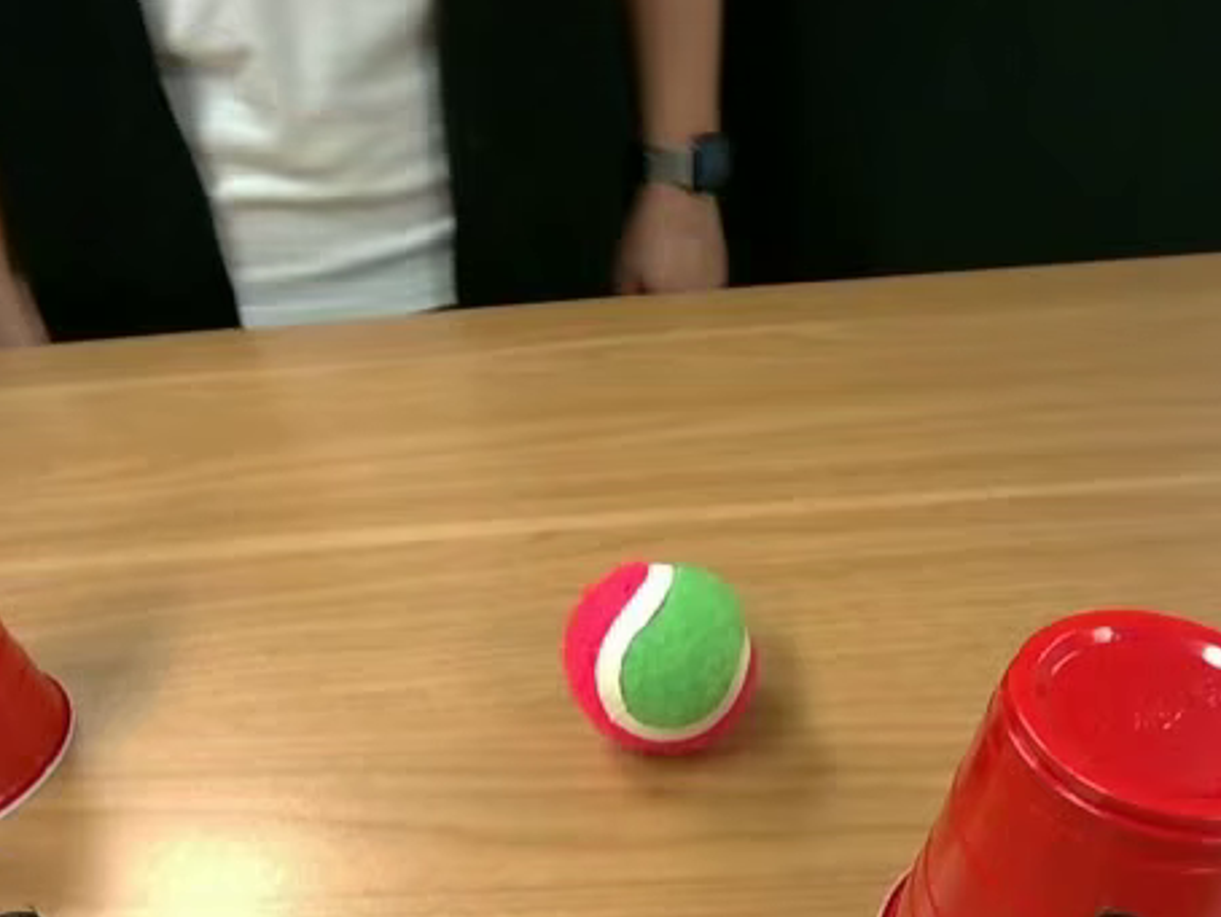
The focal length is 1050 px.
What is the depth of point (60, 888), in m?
0.35
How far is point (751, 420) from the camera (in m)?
0.53
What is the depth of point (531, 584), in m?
0.45
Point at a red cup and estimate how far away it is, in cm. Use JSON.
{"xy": [1136, 778], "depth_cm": 21.0}
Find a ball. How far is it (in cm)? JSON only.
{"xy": [660, 644], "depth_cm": 33.2}
